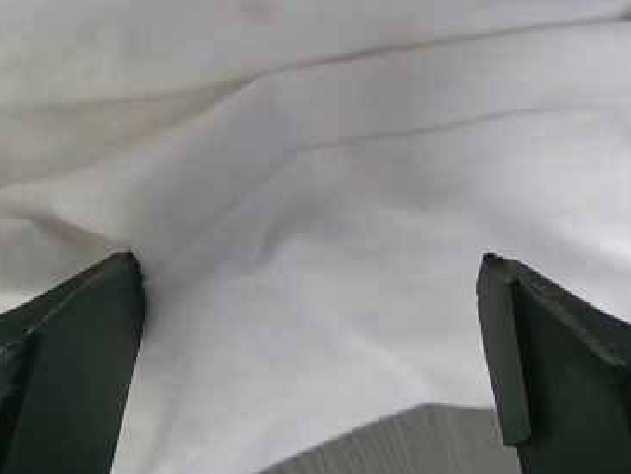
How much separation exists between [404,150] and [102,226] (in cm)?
8.5

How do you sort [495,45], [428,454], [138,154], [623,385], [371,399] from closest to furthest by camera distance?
[623,385]
[138,154]
[495,45]
[371,399]
[428,454]

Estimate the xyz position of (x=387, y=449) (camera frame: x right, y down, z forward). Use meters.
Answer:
(0.026, 0.077, 0.251)

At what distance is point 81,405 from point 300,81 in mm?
99

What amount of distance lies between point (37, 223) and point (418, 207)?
0.103 meters

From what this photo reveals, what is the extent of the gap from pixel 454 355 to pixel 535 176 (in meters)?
0.064

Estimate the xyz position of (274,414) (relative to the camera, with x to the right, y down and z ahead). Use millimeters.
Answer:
(-13, 56, 219)

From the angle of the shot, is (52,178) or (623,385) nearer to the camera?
(623,385)

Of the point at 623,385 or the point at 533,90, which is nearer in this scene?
the point at 623,385

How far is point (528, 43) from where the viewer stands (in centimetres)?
18.3

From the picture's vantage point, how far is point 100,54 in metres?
0.163

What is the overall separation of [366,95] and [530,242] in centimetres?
7.1

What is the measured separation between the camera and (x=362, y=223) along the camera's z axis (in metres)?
0.197

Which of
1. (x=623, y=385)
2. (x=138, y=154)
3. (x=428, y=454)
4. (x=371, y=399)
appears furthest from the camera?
(x=428, y=454)

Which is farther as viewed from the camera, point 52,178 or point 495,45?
point 495,45

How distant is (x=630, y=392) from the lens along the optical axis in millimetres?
82

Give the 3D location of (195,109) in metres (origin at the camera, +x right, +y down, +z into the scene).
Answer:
(-0.031, -0.033, 0.173)

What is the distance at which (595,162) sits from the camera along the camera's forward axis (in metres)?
0.205

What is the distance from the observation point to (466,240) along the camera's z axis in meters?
0.204

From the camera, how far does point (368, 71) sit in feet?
0.596

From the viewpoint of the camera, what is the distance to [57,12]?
15.6cm

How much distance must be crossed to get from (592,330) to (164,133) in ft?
0.363

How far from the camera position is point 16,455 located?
9.2 cm
